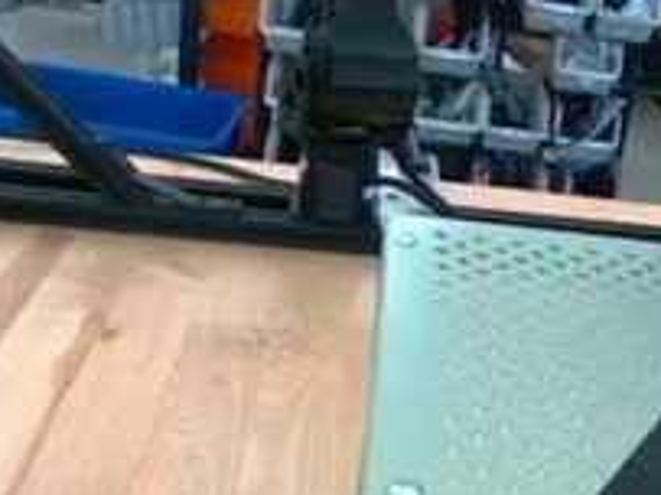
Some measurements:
Tell me if pixel (154, 118) is farther away than pixel (258, 311). (yes/no)
=> Yes
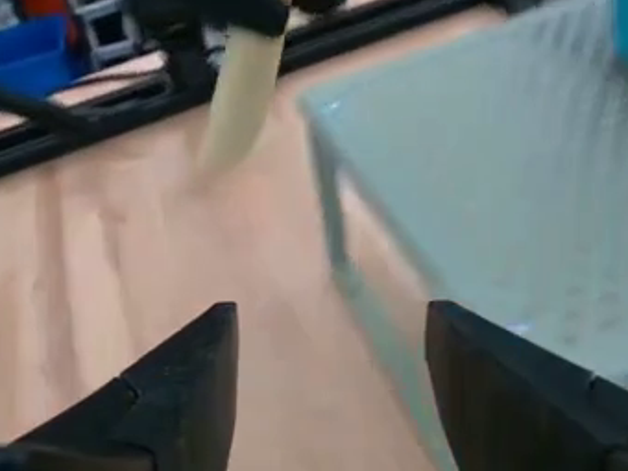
Tell me if pixel (610, 194) is farther away than pixel (106, 89). (yes/no)
=> No
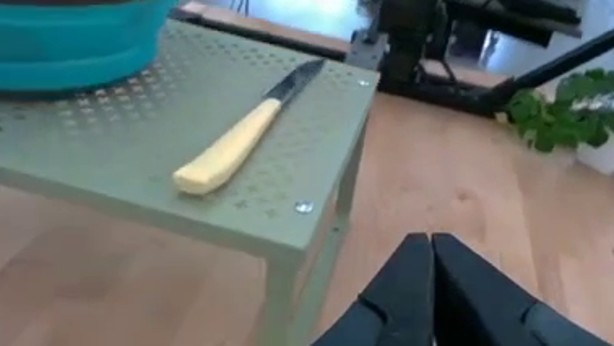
Tell me if pixel (507, 267) is farther away than pixel (108, 4). (yes/no)
=> Yes
